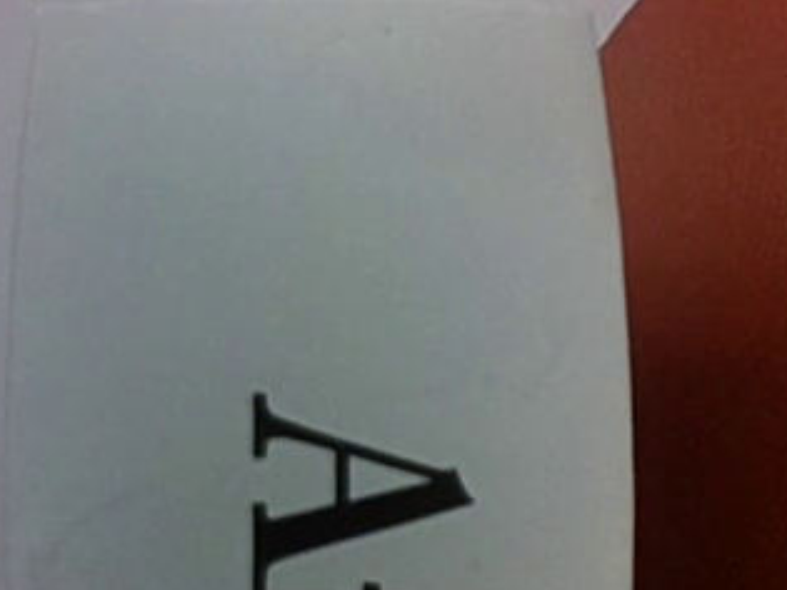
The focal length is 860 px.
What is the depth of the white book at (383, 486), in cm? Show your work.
Real size ≈ 4.9 cm
Opposite edges: (8, 486), (630, 486)
Size in the image = 630 - 8 = 622 px
Depth = focal length × real size / size in the image = 860 × 4.9 / 622 = 6.8 cm
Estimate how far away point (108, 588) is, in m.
0.063
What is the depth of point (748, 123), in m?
0.083
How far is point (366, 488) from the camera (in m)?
0.064
